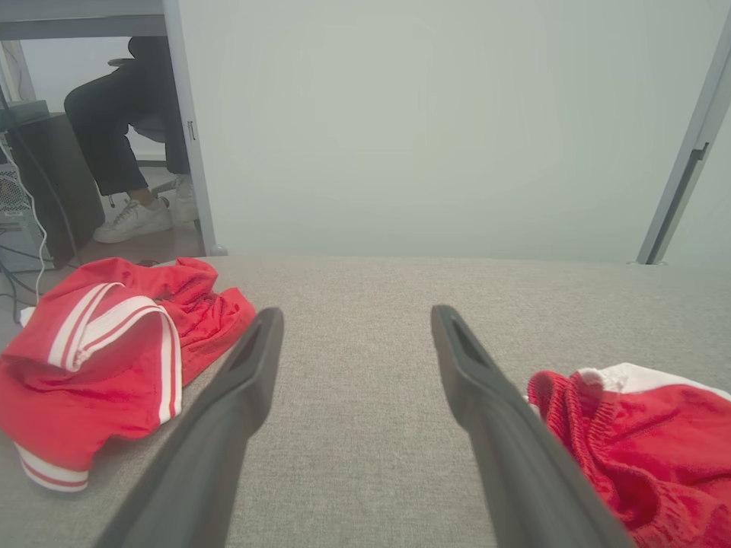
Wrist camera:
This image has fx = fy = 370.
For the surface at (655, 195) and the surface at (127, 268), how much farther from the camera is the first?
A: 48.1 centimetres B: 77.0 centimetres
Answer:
A
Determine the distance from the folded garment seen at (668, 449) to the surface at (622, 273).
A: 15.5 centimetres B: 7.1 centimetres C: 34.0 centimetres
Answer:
C
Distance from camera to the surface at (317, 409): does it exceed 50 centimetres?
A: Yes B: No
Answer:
B
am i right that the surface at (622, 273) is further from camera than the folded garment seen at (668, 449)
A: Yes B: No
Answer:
A
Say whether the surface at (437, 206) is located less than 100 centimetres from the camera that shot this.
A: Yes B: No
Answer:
A
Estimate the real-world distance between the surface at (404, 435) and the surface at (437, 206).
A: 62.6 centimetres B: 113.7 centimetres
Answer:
A
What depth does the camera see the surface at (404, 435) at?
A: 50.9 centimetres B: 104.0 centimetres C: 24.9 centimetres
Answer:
C
